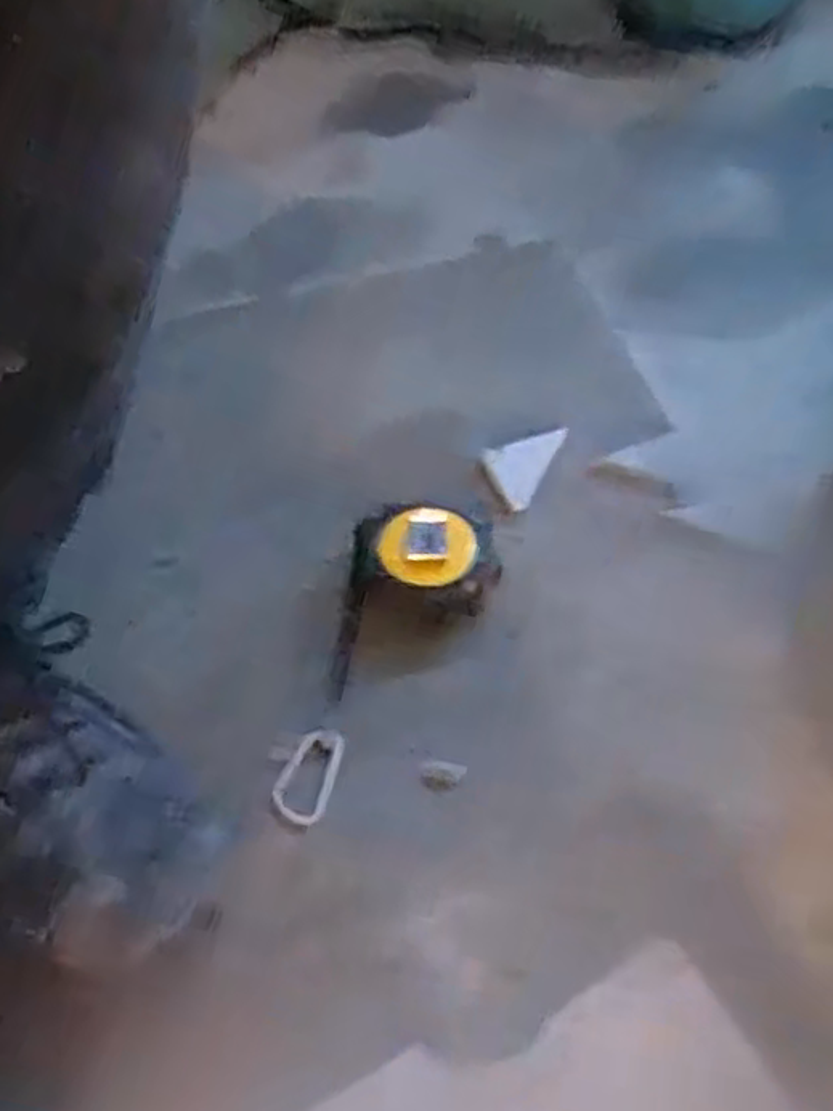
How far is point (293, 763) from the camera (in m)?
0.563
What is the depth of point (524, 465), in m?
0.678
